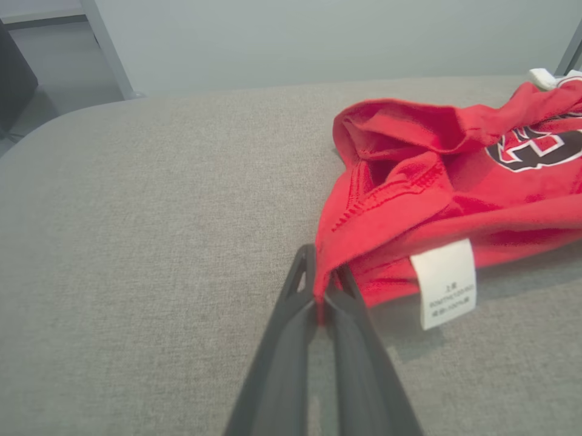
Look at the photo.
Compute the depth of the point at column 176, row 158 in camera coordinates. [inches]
Around 10.2 inches
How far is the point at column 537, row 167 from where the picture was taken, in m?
Around 0.175 metres
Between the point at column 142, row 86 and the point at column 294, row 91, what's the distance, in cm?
Around 49.4 centimetres
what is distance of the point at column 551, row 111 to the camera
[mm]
Around 220 millimetres
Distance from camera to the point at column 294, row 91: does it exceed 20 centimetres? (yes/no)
Yes
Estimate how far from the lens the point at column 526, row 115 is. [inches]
Around 8.1 inches
